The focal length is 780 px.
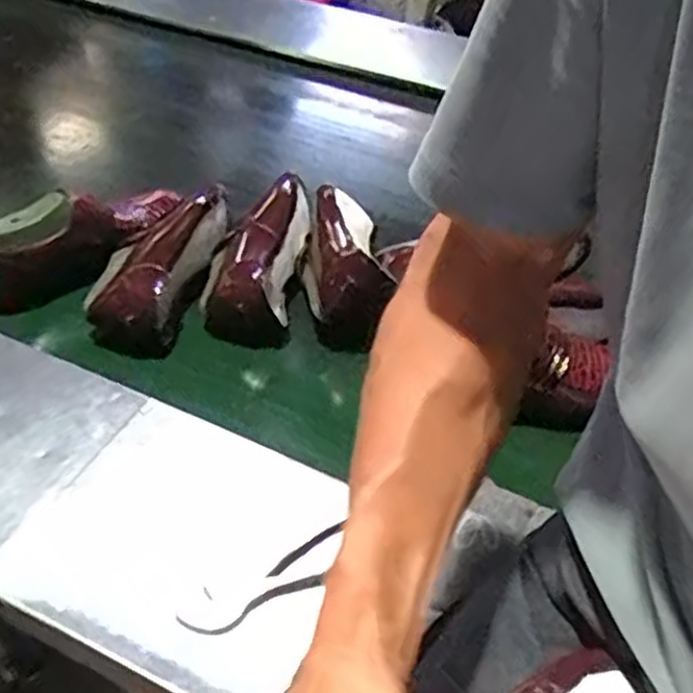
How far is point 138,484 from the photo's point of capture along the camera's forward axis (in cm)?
68.8

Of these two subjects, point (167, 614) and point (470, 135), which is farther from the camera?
point (167, 614)

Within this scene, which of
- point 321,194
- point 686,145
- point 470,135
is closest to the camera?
point 686,145

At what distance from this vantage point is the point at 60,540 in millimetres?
644

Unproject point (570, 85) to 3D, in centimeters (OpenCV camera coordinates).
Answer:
(9.3, -10.8, 32.3)

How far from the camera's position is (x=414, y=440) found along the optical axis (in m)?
0.376

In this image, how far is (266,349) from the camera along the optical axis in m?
0.868

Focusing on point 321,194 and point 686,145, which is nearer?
point 686,145

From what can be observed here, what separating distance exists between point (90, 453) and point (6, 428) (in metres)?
0.087

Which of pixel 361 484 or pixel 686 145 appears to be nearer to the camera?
pixel 686 145

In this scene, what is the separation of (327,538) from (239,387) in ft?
0.805

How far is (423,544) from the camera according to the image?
14.15 inches

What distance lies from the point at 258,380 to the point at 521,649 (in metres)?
0.488

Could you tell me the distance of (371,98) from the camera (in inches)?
51.64

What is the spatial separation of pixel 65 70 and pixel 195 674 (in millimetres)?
1309

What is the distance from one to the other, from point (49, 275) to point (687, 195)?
30.44 inches

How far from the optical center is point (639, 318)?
1.031 ft

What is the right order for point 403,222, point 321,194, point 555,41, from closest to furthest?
point 555,41 → point 321,194 → point 403,222

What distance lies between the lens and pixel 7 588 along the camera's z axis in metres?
0.614

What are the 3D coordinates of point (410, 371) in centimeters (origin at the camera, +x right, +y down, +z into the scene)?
(3.3, 1.3, 40.1)

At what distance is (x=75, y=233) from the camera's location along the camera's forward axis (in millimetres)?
893

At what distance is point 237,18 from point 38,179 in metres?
0.481

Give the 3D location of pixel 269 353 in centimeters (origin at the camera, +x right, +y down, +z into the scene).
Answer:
(-8.5, 0.8, 86.3)
